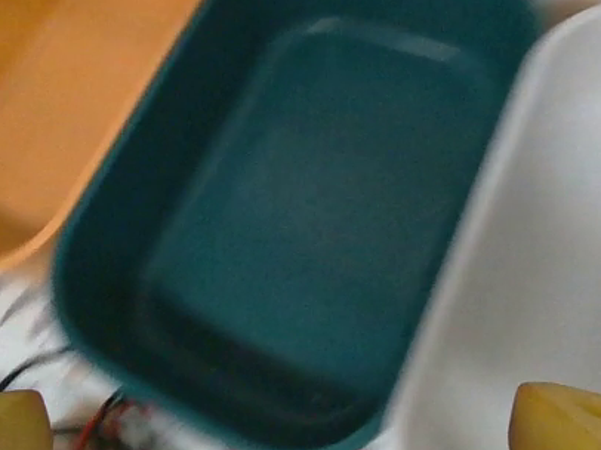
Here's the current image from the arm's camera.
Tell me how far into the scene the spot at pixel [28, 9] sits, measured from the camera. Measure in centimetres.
~36.5 centimetres
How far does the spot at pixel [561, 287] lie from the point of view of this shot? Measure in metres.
~0.271 metres
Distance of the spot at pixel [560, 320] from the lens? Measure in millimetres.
~267 millimetres
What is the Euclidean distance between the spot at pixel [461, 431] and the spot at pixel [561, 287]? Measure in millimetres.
~80 millimetres
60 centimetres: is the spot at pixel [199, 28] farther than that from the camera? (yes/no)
no
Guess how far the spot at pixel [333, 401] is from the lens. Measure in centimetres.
~27.1 centimetres
